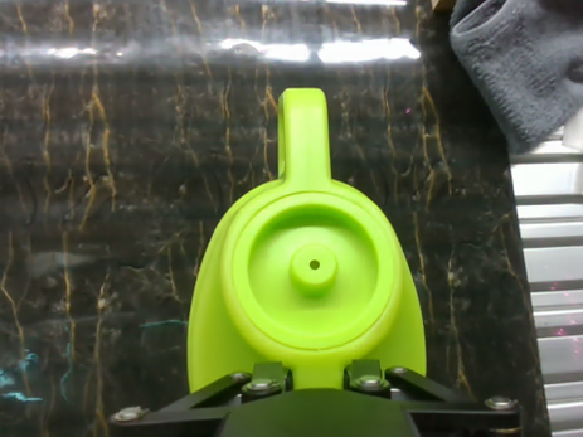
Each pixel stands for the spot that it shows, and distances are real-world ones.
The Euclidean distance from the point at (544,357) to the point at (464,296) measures 3.5 inches.
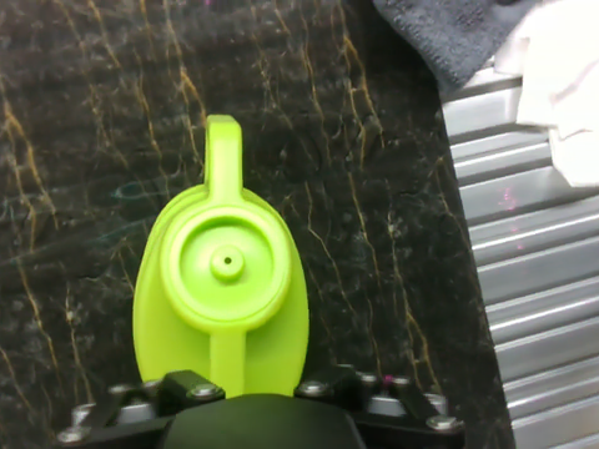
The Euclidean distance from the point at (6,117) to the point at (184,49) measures 6.2 inches.
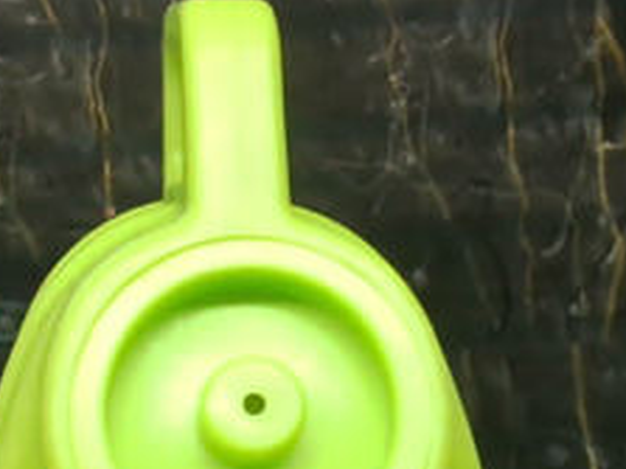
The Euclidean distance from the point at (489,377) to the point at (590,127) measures 3.9 inches.
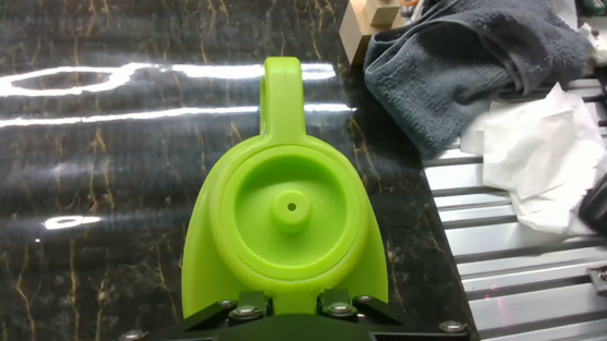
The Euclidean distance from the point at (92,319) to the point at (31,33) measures 13.8 inches.
